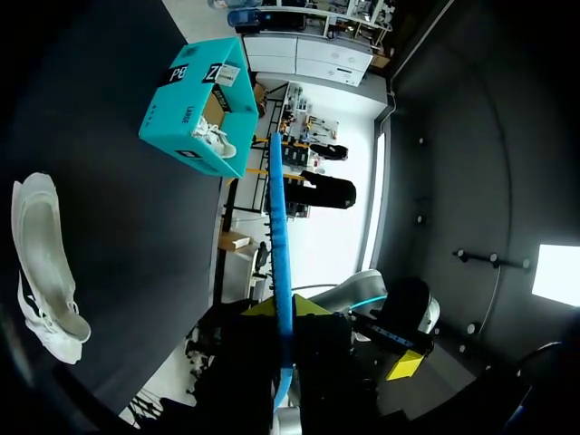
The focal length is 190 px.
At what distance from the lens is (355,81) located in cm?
238.8

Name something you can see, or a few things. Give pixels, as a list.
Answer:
- insole (278, 227)

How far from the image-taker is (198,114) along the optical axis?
277 mm

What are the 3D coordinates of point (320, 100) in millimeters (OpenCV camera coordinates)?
(602, -2288, 3036)

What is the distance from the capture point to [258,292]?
117.71 inches

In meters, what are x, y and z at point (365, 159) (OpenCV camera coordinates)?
(1.476, -1.202, 3.306)

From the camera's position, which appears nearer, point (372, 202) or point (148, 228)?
point (148, 228)

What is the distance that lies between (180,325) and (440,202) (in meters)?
3.220

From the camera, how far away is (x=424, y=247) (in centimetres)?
244.0

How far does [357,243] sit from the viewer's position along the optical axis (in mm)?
3305

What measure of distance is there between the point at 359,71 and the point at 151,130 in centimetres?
313.8

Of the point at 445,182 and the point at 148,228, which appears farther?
the point at 445,182

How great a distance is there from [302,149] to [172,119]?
8.699ft

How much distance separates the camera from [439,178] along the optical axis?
224.3cm

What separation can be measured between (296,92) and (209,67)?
319.3 cm

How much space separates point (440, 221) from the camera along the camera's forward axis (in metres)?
2.147

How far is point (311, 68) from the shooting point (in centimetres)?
230.9
